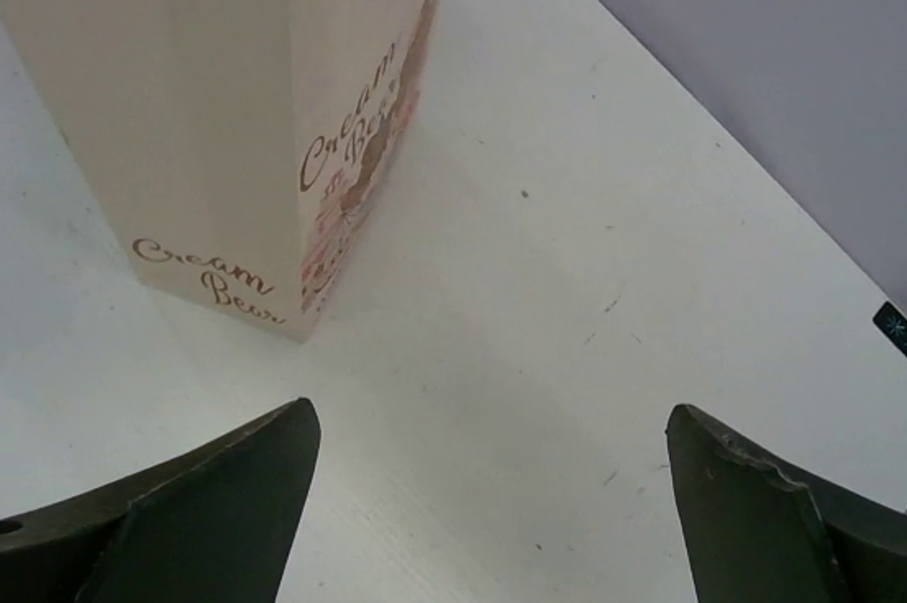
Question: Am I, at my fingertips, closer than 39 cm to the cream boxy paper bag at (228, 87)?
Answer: Yes

